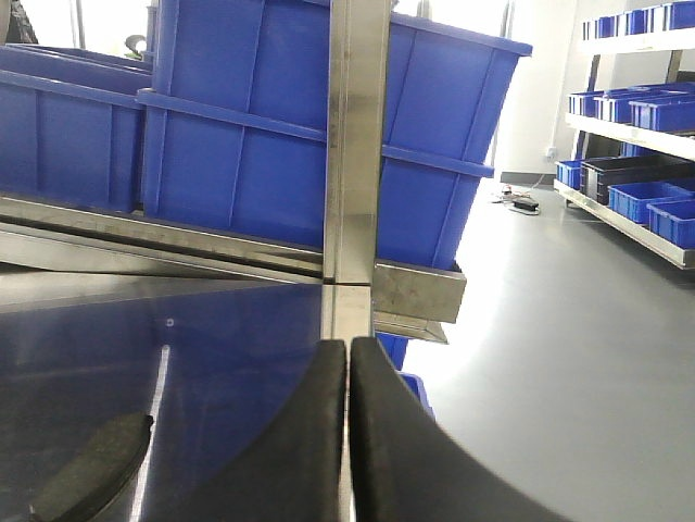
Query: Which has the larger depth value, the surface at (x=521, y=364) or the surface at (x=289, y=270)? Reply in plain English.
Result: the surface at (x=521, y=364)
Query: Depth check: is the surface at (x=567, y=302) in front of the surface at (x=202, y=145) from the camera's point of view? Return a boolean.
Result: False
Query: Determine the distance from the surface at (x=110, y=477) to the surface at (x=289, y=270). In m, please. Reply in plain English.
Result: Estimated: 0.40 meters.
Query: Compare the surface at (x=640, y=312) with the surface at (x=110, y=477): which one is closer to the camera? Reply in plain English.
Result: Going with the surface at (x=110, y=477).
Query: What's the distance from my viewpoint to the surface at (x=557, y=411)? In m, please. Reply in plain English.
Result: 1.91 meters.
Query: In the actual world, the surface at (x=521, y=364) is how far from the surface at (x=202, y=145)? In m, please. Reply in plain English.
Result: About 1.84 meters, straight-line.
